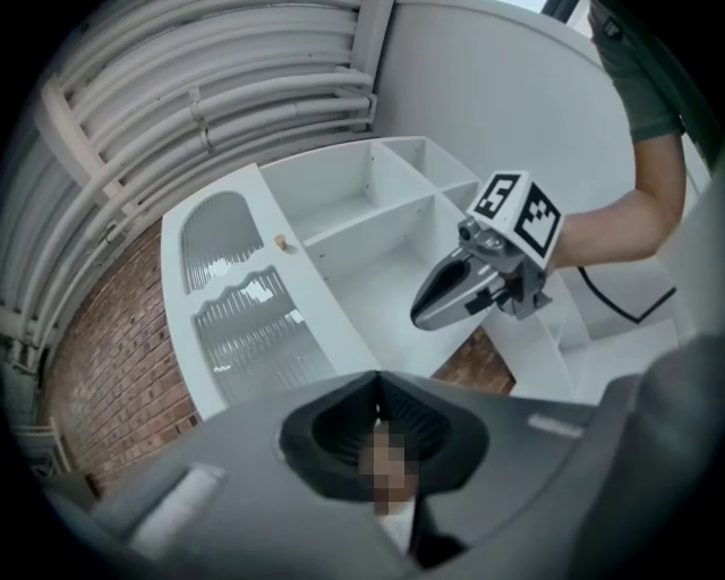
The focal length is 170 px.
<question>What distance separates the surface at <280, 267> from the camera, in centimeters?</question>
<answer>Roughly 26.6 centimeters</answer>
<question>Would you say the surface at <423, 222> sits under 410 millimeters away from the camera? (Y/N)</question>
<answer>N</answer>
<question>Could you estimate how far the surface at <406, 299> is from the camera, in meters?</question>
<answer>Roughly 0.560 meters</answer>
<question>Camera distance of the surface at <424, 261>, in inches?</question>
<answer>Roughly 24.4 inches</answer>
